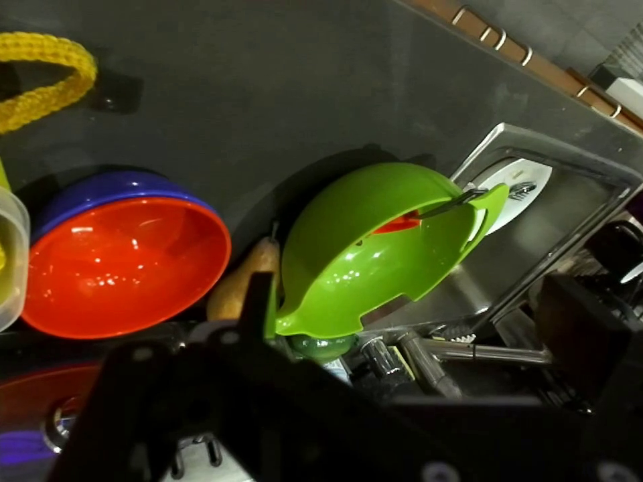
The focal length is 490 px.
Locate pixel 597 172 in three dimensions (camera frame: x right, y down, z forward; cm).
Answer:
(41.4, -10.3, 74.0)

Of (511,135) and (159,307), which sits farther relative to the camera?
(511,135)

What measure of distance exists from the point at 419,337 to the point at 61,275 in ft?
2.298

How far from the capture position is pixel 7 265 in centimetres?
25.7

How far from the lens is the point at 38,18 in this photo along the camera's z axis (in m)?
0.234

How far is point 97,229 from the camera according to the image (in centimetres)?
34.1

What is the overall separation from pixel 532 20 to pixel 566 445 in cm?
194.4

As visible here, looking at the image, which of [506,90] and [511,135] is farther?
[511,135]

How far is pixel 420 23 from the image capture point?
350mm

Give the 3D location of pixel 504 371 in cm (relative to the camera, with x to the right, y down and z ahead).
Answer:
(37.6, 26.8, 101.1)

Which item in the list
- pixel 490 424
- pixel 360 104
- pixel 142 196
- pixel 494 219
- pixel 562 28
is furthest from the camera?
pixel 562 28

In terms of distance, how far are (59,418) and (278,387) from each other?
327 mm

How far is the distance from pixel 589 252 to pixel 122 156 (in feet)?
3.225

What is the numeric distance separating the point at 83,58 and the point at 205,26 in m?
0.068

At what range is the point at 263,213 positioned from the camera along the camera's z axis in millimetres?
422

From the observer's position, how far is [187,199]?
0.315 meters

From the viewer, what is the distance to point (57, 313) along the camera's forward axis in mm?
343

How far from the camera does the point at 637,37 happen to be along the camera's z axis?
214.6 centimetres

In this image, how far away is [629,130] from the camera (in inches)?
27.20

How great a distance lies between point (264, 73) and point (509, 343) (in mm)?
900

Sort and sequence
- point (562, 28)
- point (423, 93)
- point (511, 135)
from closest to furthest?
point (423, 93), point (511, 135), point (562, 28)

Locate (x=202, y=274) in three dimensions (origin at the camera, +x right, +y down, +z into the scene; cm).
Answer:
(-9.1, 2.6, 37.7)

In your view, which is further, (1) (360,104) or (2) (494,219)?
(2) (494,219)
